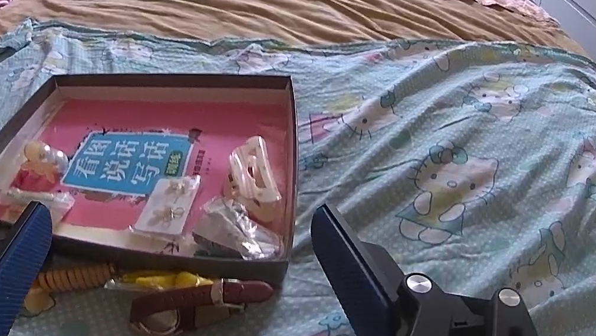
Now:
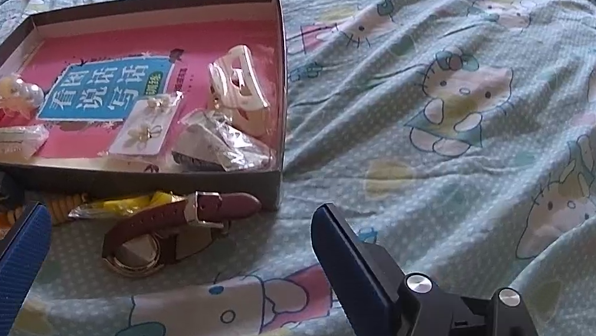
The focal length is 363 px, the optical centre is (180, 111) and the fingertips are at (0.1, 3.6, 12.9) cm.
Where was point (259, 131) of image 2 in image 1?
[269, 218]
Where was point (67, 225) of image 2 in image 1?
[94, 290]
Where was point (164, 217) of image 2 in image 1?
[193, 297]
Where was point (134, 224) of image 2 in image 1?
[164, 300]
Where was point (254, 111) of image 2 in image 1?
[267, 203]
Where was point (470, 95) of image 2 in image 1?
[456, 187]
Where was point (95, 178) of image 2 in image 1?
[123, 252]
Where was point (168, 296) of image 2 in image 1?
out of view
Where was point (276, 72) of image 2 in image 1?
[287, 165]
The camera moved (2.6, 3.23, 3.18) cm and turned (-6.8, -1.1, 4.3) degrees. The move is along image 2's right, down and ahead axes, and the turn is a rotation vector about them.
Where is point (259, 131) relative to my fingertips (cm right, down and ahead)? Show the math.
Match in image 1: (269, 218)
Lens distortion: too large to triangulate
Estimated depth: about 22.8 cm
Right of the camera = (x - centre x) * depth / focal length = (259 - 180) * 22.8 / 363 = 5.0 cm
Down from the camera = (y - centre y) * depth / focal length = (131 - 111) * 22.8 / 363 = 1.3 cm
From the fingertips = (right, down, depth) - fingertips = (5.0, 1.3, 22.8) - (0.1, 3.6, 12.9) = (4.9, -2.3, 9.9) cm
Would closing now pinch that exact spot? no
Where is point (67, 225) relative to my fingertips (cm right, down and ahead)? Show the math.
Match in image 1: (94, 290)
Lens distortion: significant, but it mostly cancels in the depth
With the camera's turn undone = (94, 290) rotated by (6.8, 1.1, -4.3) degrees = (117, 244)
Disparity in x = 117 - 67 = 50 px
Pixels from centre = 117 - 180 = -63 px
Depth = (focal length * move right - pixels from centre * move ahead) / disparity = (363 * 2.6 - (-63) * 3.18) / 50 = (943.8 - (-200.34)) / 50 = 1144.14 / 50 = 22.9 cm
Right of the camera: about -7.7 cm
Down from the camera: about 7.7 cm
From the fingertips = (right, down, depth) - fingertips = (-7.7, 7.7, 22.9) - (0.1, 3.6, 12.9) = (-7.8, 4.1, 10.0) cm
Would closing now pinch that exact spot? no
